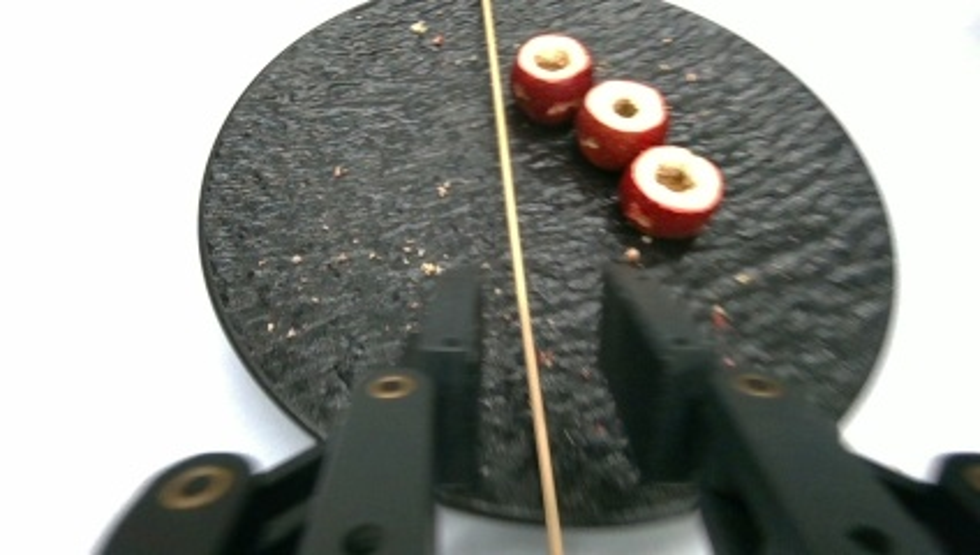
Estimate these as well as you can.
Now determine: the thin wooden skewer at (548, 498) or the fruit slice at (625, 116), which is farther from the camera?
the fruit slice
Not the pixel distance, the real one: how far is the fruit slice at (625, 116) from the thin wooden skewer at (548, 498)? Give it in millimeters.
about 123 millimeters
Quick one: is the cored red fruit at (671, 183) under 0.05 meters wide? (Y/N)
Y
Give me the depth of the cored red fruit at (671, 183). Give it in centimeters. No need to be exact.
about 16 centimeters
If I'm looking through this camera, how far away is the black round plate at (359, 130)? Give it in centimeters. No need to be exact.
about 17 centimeters
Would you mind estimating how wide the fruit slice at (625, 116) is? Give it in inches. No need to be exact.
about 1 inch
